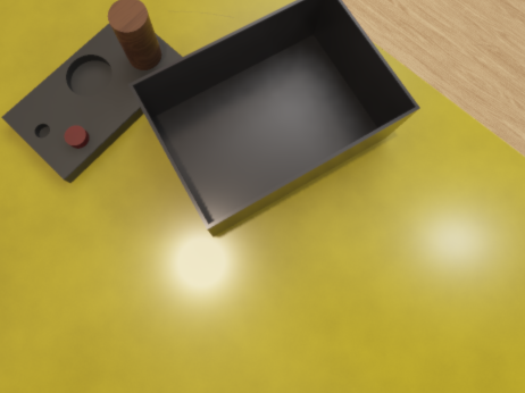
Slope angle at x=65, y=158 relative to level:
0°
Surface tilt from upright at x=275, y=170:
90°
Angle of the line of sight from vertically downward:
10°
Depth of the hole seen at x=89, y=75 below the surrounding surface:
0.4 inches
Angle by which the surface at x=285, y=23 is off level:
90°
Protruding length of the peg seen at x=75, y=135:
0.3 inches
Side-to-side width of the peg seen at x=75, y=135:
0.6 inches
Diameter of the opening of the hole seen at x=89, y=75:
1.5 inches
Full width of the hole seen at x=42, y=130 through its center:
0.5 inches
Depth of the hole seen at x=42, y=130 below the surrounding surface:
0.3 inches
